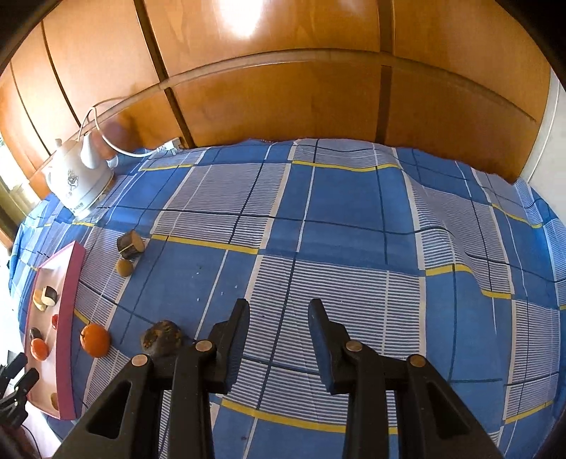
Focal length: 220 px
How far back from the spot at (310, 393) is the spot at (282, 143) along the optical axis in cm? 19.3 cm
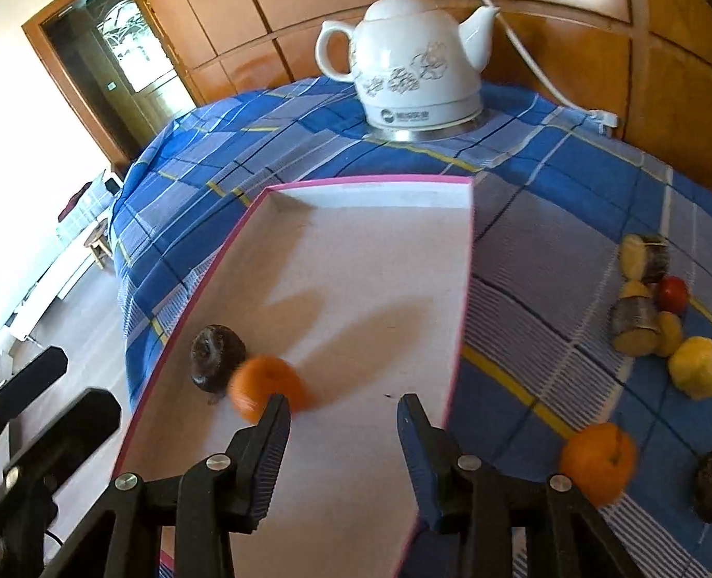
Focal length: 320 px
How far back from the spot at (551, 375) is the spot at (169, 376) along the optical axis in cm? 4.6 cm
